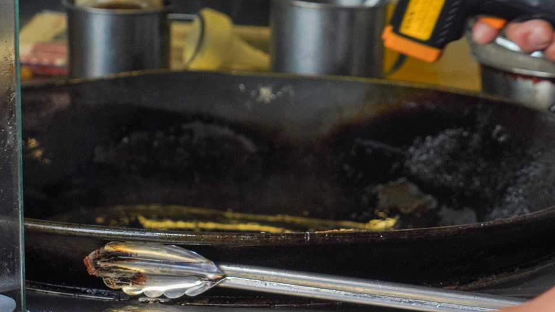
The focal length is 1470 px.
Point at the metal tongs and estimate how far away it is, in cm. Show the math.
Location: (207, 274)
Endpoints: (86, 260), (517, 306)
Span in pixels = sqrt((517 - 86)^2 + (306 - 260)^2) = 433 px
Real span ≈ 25.3 cm
Distance = focal length * real span / span in pixels = 1470 * 25.3 / 433 = 85.9 cm
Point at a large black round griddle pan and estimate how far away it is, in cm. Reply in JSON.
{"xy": [302, 171], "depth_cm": 119.5}
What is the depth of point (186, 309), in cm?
87.2
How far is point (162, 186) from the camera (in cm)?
116.6
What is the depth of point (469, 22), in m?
1.068
